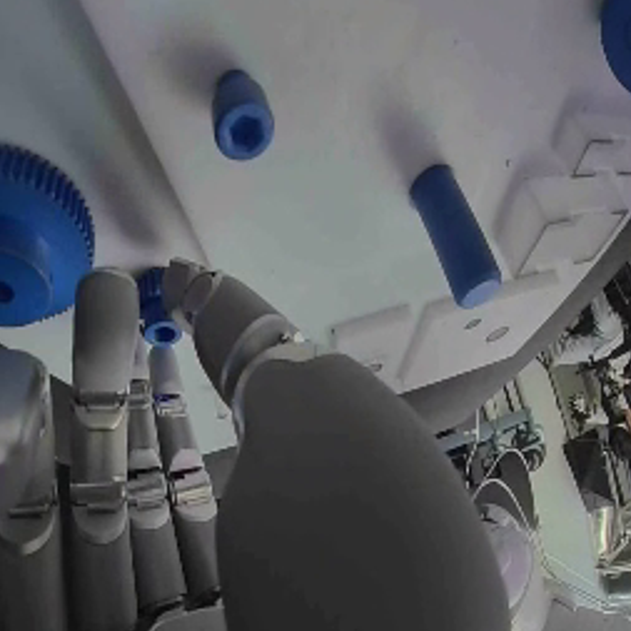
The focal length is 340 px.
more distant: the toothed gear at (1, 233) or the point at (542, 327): The point at (542, 327).
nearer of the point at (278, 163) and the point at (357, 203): The point at (278, 163).
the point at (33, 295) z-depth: 0.08 m.
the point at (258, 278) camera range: 0.13 m.
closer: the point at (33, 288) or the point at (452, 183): The point at (33, 288).
